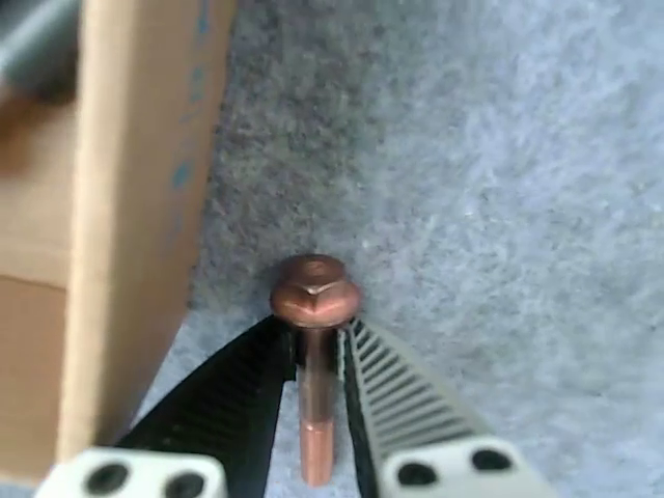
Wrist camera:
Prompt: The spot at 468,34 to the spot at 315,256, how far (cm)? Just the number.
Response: 5.5

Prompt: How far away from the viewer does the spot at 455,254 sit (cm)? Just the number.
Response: 10.9

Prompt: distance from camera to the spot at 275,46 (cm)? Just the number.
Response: 8.9

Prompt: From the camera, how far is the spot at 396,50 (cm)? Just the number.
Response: 9.0

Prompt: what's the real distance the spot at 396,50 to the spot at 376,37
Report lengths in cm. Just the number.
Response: 0.5

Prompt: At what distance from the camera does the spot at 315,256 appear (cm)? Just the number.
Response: 10.8

